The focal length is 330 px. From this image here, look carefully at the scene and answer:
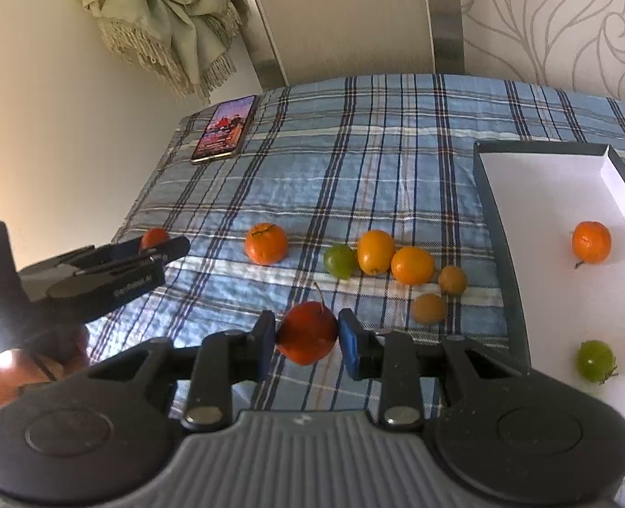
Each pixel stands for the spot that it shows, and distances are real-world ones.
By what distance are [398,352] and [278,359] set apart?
180 mm

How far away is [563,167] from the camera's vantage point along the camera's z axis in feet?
0.901

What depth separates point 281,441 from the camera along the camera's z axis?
51mm

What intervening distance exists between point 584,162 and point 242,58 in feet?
1.984

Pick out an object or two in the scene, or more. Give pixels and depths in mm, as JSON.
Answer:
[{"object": "white-lined grey tray", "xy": [526, 193], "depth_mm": 282}, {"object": "box", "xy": [492, 211], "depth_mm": 251}, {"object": "blue plaid cloth", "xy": [344, 161], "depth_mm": 377}]

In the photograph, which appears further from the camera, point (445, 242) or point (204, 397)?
point (445, 242)

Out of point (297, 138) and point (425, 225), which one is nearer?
point (425, 225)

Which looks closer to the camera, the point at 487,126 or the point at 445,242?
the point at 445,242

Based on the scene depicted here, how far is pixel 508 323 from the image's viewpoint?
0.215 meters

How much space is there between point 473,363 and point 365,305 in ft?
0.625

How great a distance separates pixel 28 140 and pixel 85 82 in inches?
5.40

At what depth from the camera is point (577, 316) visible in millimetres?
202

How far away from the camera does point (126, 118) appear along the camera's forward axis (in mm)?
505

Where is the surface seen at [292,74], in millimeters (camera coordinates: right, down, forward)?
(-37, -342, 580)

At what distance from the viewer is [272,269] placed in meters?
0.312

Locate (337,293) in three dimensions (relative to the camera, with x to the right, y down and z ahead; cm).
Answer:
(2.1, 3.3, 28.1)

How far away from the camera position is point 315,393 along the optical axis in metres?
0.225

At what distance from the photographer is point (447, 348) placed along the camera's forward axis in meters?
0.082
